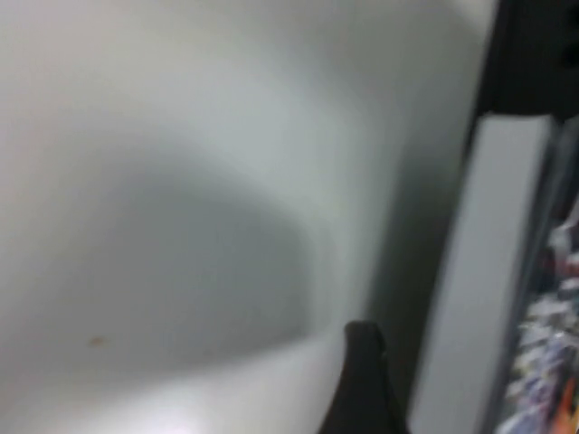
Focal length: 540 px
The point at column 309, row 406 or the point at column 117, row 99: which one is nearer the camera?
point at column 117, row 99
Say how far the point at column 117, row 99 is from the point at column 255, row 46. Give it in millimetres. No need to be exact. Number only.
35
What is the distance between the camera and the point at column 255, row 46 in millimetres? No need to be exact. Number only.
112
